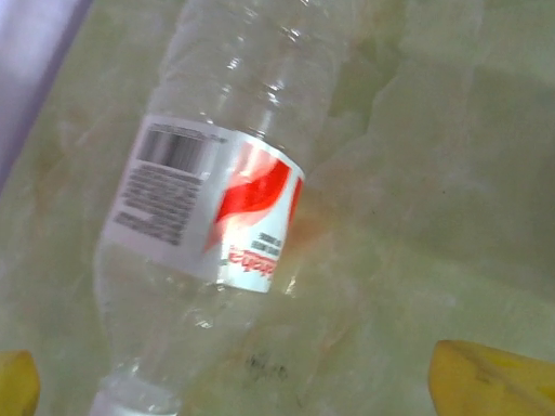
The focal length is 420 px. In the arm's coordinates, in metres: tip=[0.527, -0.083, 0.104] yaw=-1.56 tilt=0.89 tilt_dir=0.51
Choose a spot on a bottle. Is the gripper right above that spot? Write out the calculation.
Bottle: at (189, 249)
Where the gripper would land: (342, 353)
Gap right in the picture ≈ -0.027 m
Gap up in the picture ≈ 0.033 m
Picture right, in the arm's axes = (cos(yaw), sin(yaw)) = (cos(-1.56), sin(-1.56)) = (0.011, -1.000)
Picture up, in the arm's axes = (-sin(yaw), cos(yaw)) = (1.000, 0.011)
Move = gap right × picture right + gap up × picture up = -0.027 × (0.011, -1.000) + 0.033 × (1.000, 0.011) = (0.033, 0.027) m
Goal = tip + move = (0.527, -0.083) + (0.033, 0.027) = (0.560, -0.056) m
Distance to move = √(0.033² + 0.027²) = 0.043 m
Lined up (within 0.02 m)? 0.043 ≥ 0.02, so no
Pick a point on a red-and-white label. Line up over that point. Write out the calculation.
Red-and-white label: at (208, 195)
Where the gripper would land: (342, 353)
Gap right in the picture ≈ -0.019 m
Gap up in the picture ≈ 0.050 m
Picture right, in the arm's axes = (cos(yaw), sin(yaw)) = (cos(-1.56), sin(-1.56)) = (0.011, -1.000)
Picture up, in the arm's axes = (-sin(yaw), cos(yaw)) = (1.000, 0.011)
Move = gap right × picture right + gap up × picture up = -0.019 × (0.011, -1.000) + 0.050 × (1.000, 0.011) = (0.050, 0.020) m
Goal = tip + move = (0.527, -0.083) + (0.050, 0.020) = (0.577, -0.063) m
Distance to move = √(0.050² + 0.020²) = 0.054 m
Lined up already (within 0.02 m)? 0.054 ≥ 0.02, so no
